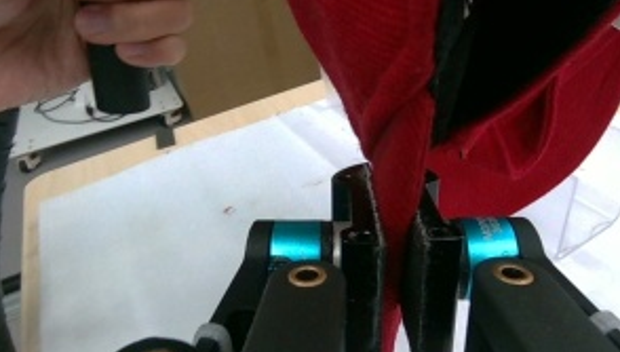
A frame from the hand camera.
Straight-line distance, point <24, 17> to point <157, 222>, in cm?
21.3 cm
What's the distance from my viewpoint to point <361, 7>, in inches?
2.9 in
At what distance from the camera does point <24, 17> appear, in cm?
19.4 cm
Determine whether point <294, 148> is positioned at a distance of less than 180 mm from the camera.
no
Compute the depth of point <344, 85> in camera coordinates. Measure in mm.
90 mm
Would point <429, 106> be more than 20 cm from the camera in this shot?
no
